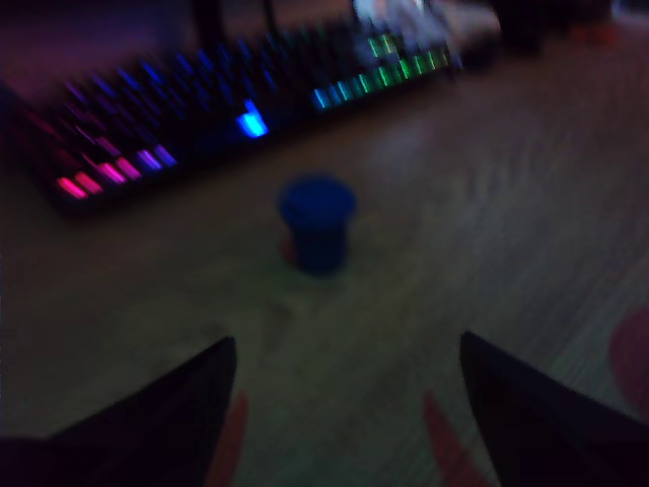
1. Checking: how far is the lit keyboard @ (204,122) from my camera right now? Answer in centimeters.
About 30.6 centimeters
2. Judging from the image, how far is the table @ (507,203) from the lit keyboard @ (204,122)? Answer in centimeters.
About 20.1 centimeters
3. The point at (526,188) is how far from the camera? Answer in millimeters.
About 286 millimeters
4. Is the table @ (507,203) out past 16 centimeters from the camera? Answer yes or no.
Yes
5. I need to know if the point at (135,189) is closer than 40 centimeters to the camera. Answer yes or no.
Yes
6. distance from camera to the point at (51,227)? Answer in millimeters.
About 276 millimeters
